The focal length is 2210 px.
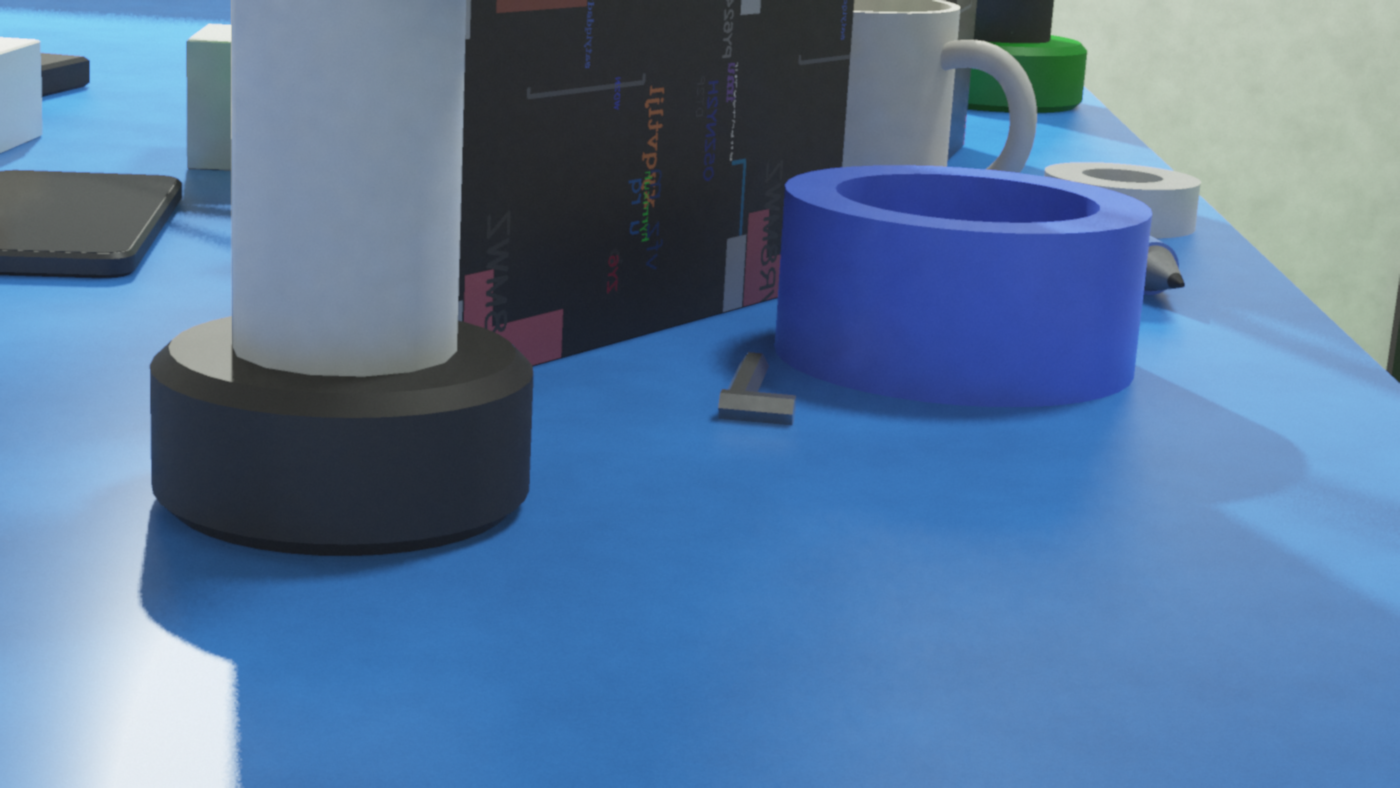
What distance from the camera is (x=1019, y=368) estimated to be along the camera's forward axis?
23.53 inches

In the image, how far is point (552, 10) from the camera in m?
0.589

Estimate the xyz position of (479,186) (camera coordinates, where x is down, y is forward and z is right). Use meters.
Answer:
(-0.054, 0.578, -0.058)

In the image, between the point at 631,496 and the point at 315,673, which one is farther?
the point at 631,496

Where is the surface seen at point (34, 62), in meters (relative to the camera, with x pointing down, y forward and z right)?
(-0.138, 0.920, -0.277)

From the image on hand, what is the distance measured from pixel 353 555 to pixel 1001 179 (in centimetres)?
28.6

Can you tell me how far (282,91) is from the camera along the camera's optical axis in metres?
0.448

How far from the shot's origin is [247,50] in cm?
45.2

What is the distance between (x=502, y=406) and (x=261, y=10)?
95 mm

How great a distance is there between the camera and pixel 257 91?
0.451 meters

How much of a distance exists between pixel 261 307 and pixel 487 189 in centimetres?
12.9

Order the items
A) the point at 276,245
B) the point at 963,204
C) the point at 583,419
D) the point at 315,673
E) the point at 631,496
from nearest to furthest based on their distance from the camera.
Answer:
the point at 315,673 → the point at 276,245 → the point at 631,496 → the point at 583,419 → the point at 963,204

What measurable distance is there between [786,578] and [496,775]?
4.47 inches

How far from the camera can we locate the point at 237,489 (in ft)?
1.485

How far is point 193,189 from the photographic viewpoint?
0.839 meters

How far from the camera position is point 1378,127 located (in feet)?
12.721

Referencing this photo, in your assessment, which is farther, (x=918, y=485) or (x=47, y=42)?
(x=47, y=42)
